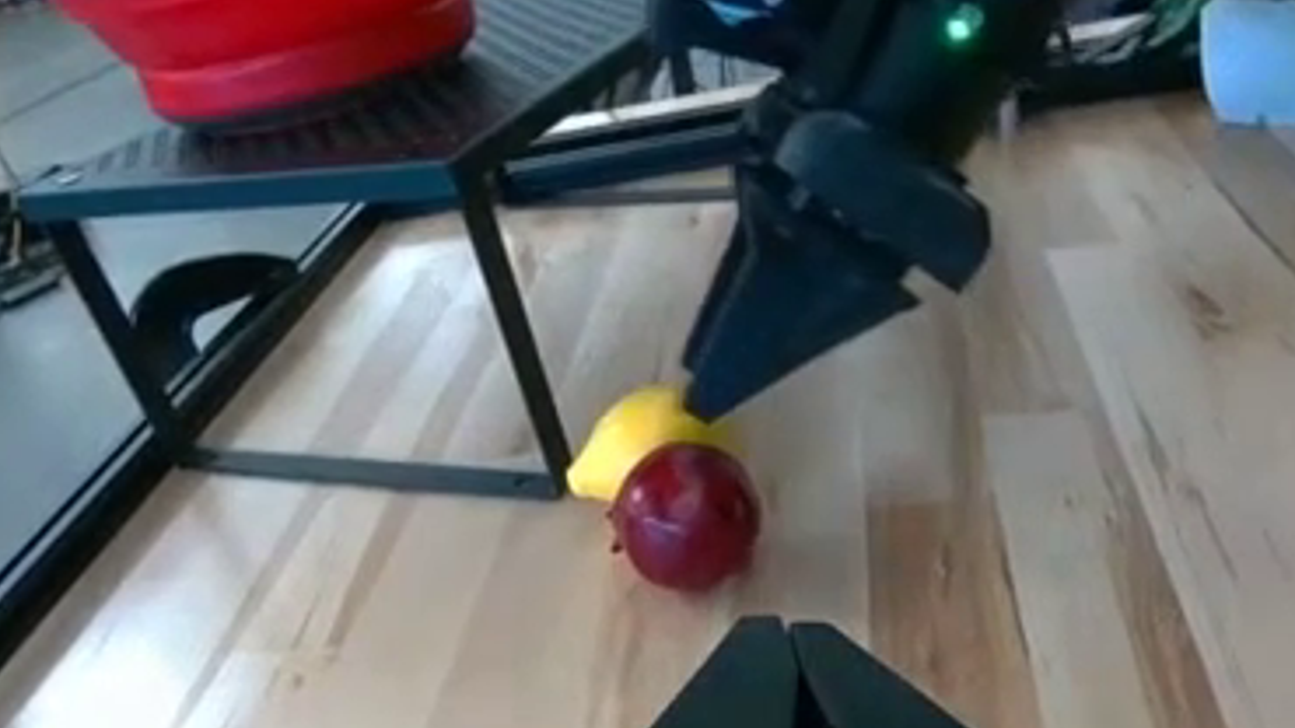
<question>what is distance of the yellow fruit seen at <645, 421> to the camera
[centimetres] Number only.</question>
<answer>40.6</answer>
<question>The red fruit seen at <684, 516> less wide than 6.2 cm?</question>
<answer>yes</answer>
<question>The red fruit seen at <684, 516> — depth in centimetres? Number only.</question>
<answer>35.8</answer>
